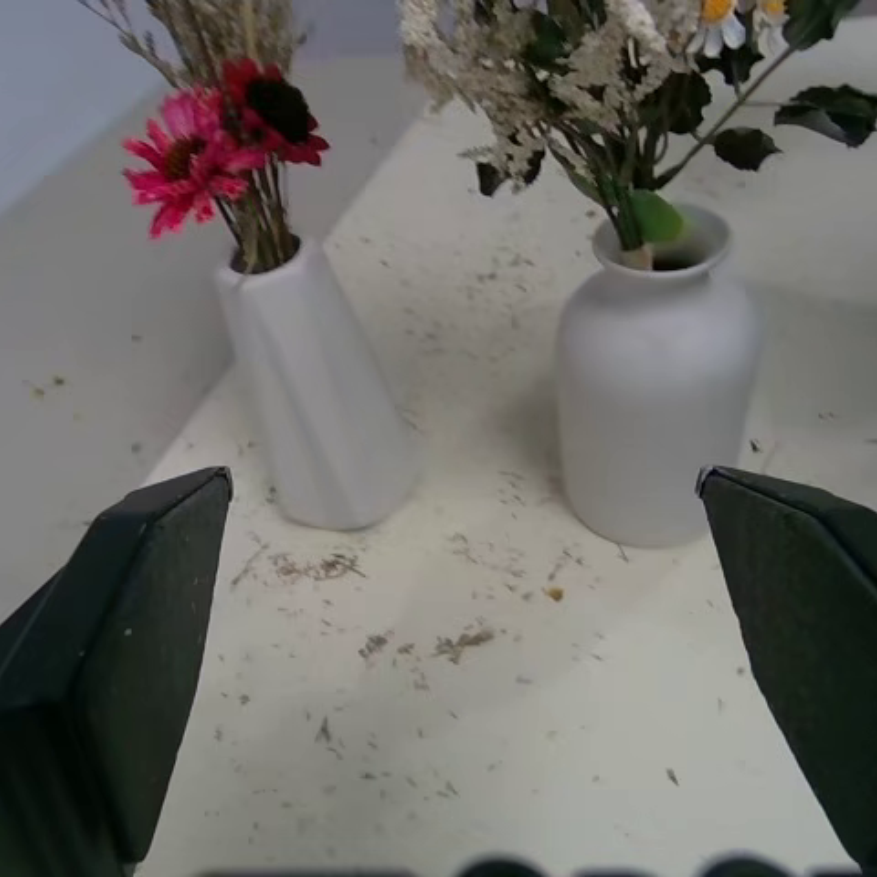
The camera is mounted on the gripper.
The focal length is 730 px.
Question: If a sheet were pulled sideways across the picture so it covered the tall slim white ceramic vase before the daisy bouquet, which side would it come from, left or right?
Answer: left

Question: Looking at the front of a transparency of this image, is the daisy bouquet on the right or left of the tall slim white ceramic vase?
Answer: right

